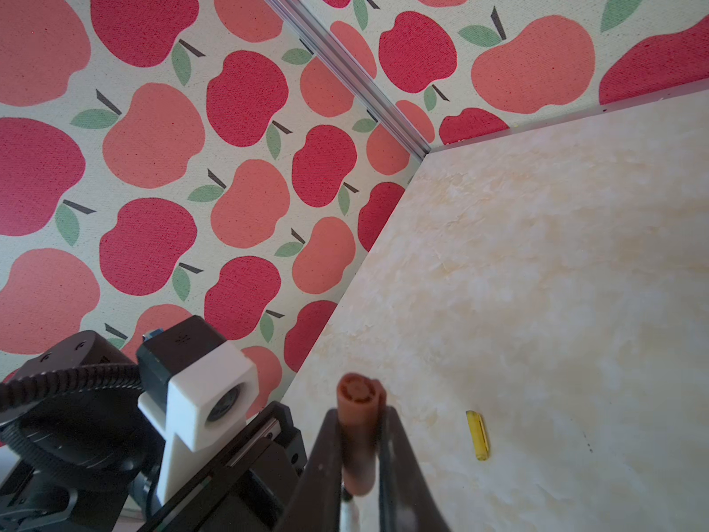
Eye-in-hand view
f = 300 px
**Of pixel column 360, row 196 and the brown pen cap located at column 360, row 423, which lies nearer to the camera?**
brown pen cap located at column 360, row 423

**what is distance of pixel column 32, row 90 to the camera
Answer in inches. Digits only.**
18.9

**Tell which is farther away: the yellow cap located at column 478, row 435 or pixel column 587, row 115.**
pixel column 587, row 115

